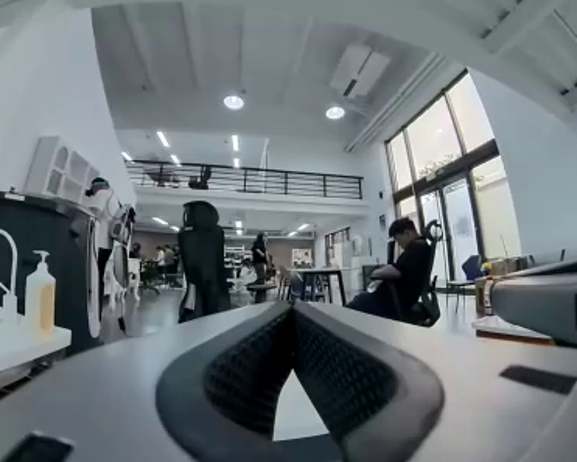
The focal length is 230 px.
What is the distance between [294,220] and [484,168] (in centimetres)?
525.3

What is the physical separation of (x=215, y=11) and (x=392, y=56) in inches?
170.67

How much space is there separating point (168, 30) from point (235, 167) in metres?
4.041

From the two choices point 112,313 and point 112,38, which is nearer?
point 112,313

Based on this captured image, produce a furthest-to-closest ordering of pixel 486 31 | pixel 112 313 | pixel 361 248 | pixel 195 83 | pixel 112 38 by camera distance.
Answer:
pixel 361 248
pixel 195 83
pixel 112 38
pixel 112 313
pixel 486 31

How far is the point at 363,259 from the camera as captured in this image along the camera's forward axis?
6943mm

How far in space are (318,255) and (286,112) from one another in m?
4.854

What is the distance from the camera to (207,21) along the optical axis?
3.742 m

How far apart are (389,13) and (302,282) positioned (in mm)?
2822

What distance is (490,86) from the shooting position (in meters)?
2.806

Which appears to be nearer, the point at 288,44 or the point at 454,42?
the point at 454,42

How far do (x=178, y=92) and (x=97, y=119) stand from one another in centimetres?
413.8

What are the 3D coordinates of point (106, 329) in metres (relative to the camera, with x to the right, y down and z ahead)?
(-1.852, 1.081, 2.057)

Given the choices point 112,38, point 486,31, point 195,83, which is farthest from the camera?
point 195,83

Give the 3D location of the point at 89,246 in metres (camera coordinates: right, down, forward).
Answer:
(-1.165, 0.135, 1.161)

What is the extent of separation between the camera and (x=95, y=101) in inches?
90.14

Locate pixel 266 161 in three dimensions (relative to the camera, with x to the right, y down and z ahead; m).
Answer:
(-0.670, -2.114, 6.881)

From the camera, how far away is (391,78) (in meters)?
5.088

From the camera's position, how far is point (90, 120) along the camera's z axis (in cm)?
229.0

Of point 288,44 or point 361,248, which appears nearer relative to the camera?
point 288,44

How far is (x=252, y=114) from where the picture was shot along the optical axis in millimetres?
6335

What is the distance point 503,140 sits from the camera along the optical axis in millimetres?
2809

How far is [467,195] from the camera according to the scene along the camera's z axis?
4026 mm
